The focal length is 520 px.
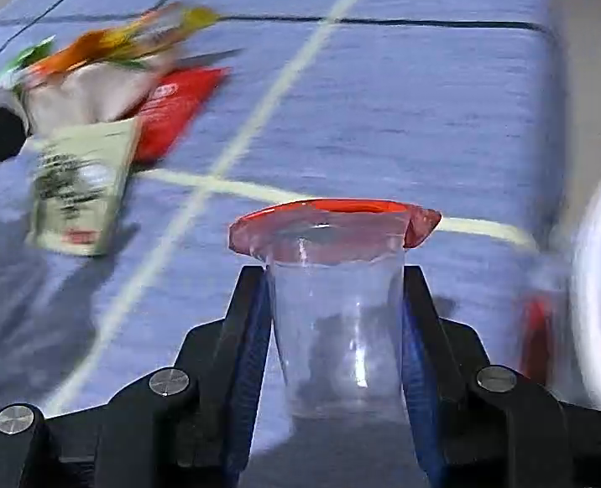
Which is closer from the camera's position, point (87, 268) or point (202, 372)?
point (202, 372)

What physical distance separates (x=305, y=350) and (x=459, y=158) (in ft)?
0.451

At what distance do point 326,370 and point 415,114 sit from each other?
0.165m

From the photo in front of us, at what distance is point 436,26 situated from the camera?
0.948ft

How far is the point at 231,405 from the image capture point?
0.267ft

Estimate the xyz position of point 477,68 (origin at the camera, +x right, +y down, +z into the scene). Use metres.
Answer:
(0.096, -0.093, 0.256)

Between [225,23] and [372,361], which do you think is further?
[225,23]

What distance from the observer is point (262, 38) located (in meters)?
0.319

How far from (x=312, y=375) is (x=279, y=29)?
0.886ft

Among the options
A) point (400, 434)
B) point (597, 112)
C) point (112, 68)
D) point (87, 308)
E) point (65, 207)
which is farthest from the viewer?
point (597, 112)

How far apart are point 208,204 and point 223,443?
171mm

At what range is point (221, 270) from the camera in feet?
0.689

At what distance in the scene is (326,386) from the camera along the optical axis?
4.56 inches

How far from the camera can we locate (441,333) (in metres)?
0.095

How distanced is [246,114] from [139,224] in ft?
0.277

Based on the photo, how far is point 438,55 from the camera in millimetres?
270

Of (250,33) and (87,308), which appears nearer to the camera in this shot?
(87,308)

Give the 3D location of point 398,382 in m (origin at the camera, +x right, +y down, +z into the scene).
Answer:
(0.022, 0.032, 0.115)

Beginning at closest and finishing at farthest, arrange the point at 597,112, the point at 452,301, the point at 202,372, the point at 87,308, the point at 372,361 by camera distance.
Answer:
the point at 202,372, the point at 372,361, the point at 452,301, the point at 87,308, the point at 597,112

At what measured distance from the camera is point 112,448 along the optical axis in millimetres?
68

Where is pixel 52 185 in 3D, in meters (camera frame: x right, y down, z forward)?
(-0.126, -0.025, 0.241)

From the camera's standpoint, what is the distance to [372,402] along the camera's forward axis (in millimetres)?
114

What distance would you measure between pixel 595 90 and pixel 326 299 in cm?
92.4
